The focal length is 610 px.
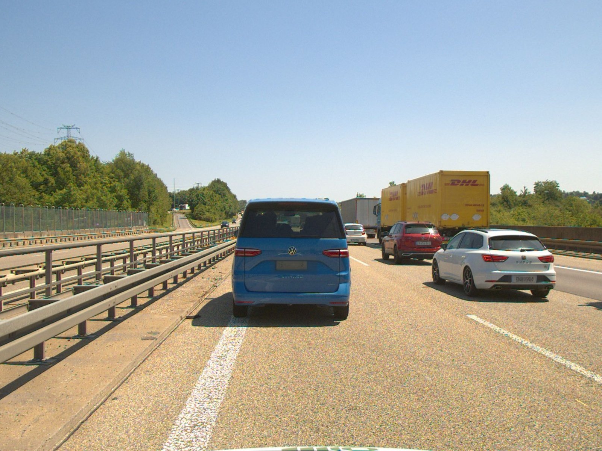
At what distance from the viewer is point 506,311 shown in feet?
35.7

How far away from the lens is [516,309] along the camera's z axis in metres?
11.1

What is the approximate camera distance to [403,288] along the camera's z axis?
14260 mm

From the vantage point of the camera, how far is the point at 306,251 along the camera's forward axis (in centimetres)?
914

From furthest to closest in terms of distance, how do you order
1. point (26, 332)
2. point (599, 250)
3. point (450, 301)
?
point (599, 250) → point (450, 301) → point (26, 332)

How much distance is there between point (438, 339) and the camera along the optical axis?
26.3ft

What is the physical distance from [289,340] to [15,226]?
53.6 meters

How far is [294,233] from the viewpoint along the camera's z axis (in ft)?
30.1

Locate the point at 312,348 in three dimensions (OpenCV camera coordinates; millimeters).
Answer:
(140, 1439, 7441)

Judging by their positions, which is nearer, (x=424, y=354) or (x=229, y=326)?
(x=424, y=354)

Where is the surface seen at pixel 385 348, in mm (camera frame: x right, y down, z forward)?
(1029, 1431, 7407)

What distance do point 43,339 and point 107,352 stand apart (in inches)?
63.3

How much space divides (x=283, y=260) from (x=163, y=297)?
10.9ft

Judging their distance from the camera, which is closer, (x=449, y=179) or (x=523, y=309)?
(x=523, y=309)

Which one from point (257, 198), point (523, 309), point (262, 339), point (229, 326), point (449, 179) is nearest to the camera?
point (262, 339)

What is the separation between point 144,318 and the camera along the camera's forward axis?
9044 millimetres

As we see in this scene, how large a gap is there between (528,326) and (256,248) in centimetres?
429

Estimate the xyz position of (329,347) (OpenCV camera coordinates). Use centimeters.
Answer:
(35, 143, 748)

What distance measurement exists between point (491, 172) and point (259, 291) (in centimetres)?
2352

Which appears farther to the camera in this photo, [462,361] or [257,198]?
[257,198]

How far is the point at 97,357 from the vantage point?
6.45m

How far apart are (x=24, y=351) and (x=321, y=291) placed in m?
5.04

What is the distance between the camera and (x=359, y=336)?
821cm
